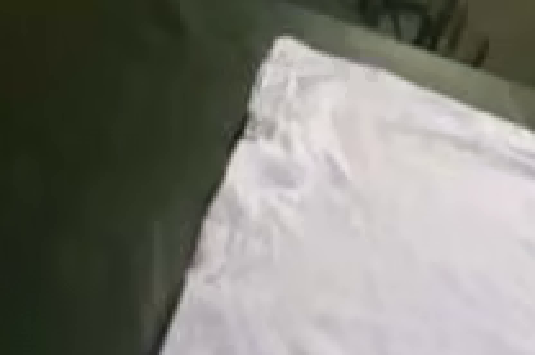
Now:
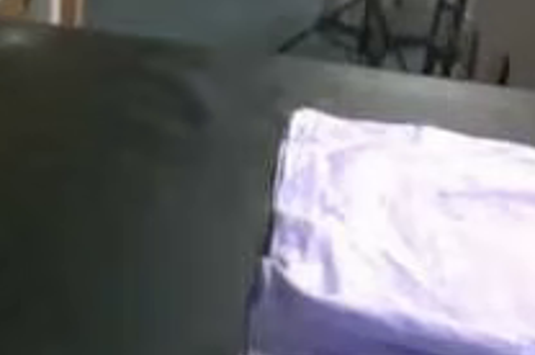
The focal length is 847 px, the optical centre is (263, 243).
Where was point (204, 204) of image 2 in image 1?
[165, 101]
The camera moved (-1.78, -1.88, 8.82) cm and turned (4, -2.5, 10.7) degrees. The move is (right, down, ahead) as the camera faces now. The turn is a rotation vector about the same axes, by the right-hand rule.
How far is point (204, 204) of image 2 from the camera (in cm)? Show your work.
In image 1: (165, 101)
Lens distortion: small
Corrected for the turn = (165, 101) rotated by (-4, 2.5, -10.7) degrees = (184, 178)
Disparity in y = 178 − 204 = -26 px
Pixels from centre = 178 − 243 = -65 px
Depth = (focal length × move down − pixels from centre × move ahead) / disparity = (847 × (-1.88) − (-65) × 8.82) / (-26) = (-1592.36 − (-573.3)) / (-26) = -1019.06 / (-26) = 39.2 cm
